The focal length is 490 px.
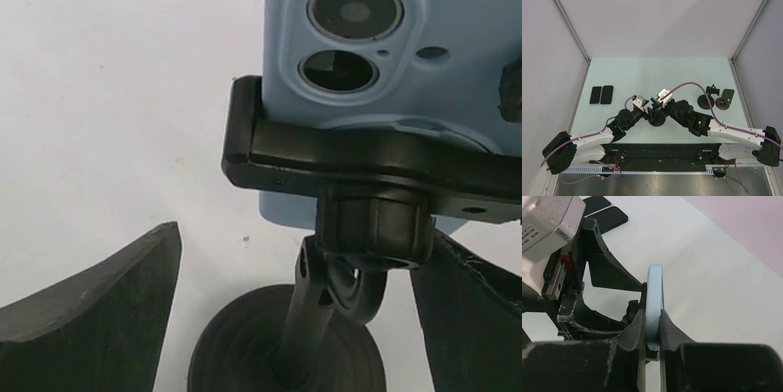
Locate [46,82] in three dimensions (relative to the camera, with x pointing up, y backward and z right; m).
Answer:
(0.097, -0.421, -0.182)

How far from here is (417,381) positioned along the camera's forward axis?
291 millimetres

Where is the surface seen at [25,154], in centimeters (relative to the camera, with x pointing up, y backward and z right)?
(3.2, -37.4, -17.6)

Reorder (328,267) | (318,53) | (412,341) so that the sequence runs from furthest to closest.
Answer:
(412,341), (328,267), (318,53)

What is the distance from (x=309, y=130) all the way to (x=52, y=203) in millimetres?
282

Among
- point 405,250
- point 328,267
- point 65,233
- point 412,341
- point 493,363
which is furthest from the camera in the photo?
point 65,233

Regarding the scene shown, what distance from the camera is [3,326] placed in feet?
0.235

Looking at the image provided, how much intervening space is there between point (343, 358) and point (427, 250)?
0.191 meters

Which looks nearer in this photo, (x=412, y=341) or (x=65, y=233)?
(x=412, y=341)

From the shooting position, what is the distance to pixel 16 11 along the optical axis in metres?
0.478

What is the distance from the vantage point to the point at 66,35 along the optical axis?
462 millimetres

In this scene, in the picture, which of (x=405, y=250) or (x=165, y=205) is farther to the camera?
(x=165, y=205)

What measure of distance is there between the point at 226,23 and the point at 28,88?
0.647 ft

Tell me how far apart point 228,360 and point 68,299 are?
20.8 cm

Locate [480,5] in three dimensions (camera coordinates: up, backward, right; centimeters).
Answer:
(3.0, -7.3, 3.5)

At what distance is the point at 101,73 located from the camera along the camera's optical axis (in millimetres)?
433

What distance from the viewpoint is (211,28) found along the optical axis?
48.6 cm

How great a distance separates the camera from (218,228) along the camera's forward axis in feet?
1.133

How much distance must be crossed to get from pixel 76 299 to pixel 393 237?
0.069m

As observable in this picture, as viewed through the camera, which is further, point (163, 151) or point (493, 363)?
point (163, 151)

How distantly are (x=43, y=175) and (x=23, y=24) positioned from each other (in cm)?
19.3

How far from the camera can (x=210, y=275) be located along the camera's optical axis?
323mm

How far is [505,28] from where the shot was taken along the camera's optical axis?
7.7 centimetres
